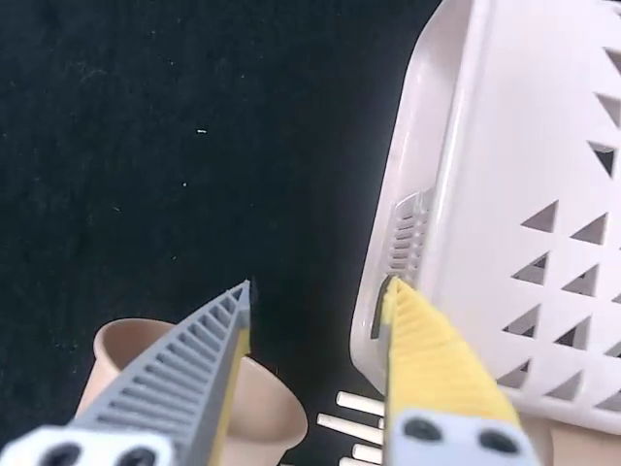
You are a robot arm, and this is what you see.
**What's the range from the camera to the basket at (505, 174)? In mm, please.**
It's roughly 127 mm from the lens.

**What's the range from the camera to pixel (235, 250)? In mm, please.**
It's roughly 189 mm from the lens.

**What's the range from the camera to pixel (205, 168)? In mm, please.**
It's roughly 192 mm from the lens.

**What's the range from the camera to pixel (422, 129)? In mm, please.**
It's roughly 195 mm from the lens.

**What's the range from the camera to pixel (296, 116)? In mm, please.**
It's roughly 197 mm from the lens.

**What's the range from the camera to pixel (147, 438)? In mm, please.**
It's roughly 73 mm from the lens.

